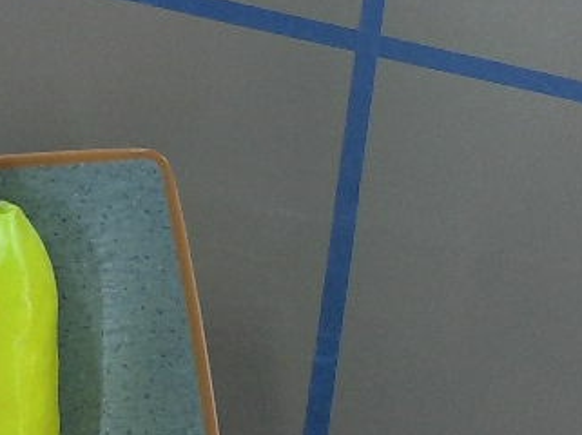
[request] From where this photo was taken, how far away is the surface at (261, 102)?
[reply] 0.354m
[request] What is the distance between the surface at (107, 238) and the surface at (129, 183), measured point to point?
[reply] 0.019m
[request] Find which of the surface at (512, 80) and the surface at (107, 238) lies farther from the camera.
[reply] The surface at (512, 80)
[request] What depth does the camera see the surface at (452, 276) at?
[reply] 0.364m
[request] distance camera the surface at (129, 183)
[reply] 0.274m
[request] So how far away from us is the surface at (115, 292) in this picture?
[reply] 0.276m
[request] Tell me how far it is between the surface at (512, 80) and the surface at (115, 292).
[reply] 0.210m
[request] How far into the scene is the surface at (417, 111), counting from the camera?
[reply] 0.371m
